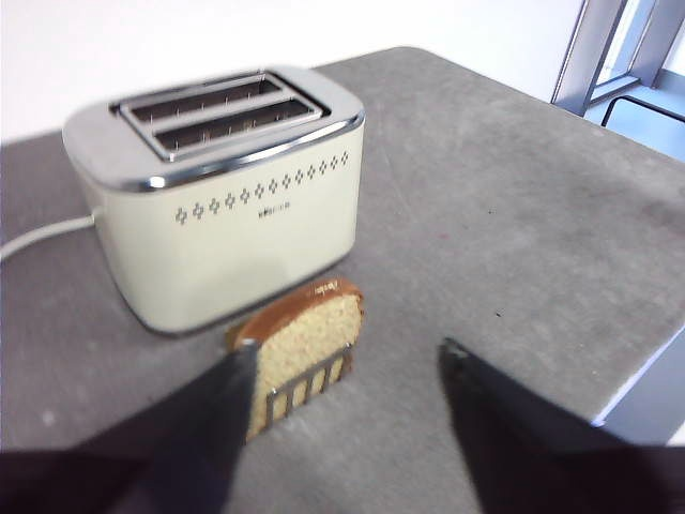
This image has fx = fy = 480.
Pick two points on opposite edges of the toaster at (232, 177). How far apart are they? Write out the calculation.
Actual span: about 21.6 cm
Edge pixels: (198, 83), (275, 292)
Apparent span = sqrt((275 - 198)^2 + (292 - 83)^2) = 223 px
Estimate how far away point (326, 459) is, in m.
0.390
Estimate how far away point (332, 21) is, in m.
0.934
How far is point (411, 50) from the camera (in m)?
1.072
